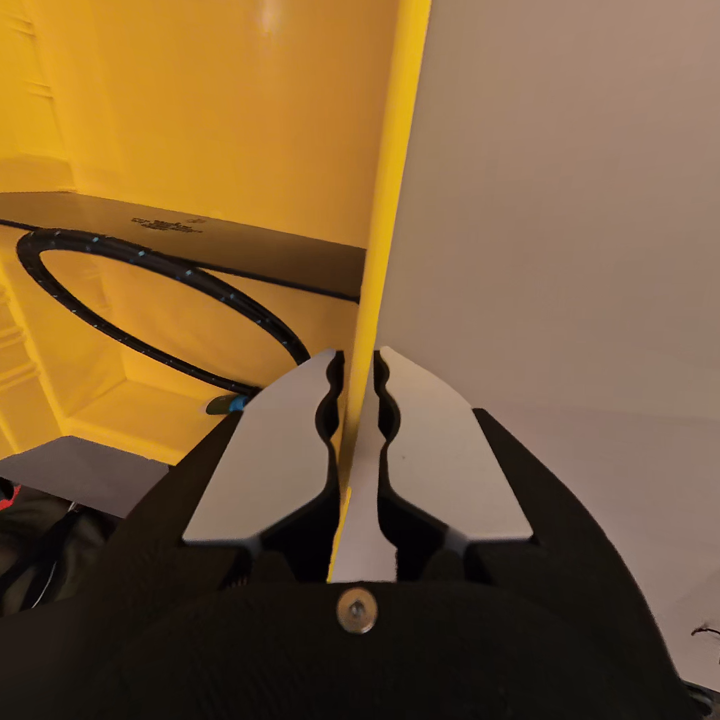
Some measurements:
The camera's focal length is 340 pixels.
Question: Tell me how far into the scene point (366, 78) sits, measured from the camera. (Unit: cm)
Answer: The camera is 14.6 cm from point (366, 78).

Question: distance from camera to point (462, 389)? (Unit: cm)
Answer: Its depth is about 20.4 cm.

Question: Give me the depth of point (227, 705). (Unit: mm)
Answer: Roughly 40 mm from the viewpoint.

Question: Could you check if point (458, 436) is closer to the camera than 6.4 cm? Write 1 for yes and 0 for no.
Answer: 0

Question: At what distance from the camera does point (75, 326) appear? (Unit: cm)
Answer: 21.6 cm or so.

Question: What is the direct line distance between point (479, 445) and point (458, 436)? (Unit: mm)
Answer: They're about 6 mm apart.

